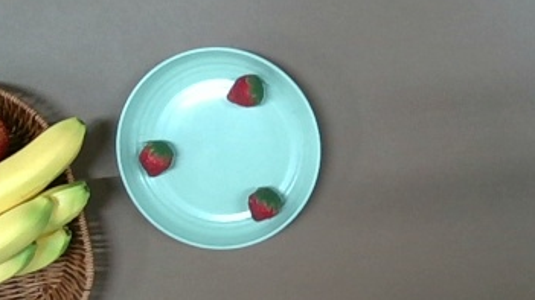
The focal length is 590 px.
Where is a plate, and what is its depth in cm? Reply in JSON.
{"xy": [217, 153], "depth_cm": 59.3}
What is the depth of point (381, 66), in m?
0.581
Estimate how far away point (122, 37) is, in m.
0.577
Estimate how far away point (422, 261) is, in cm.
61.7
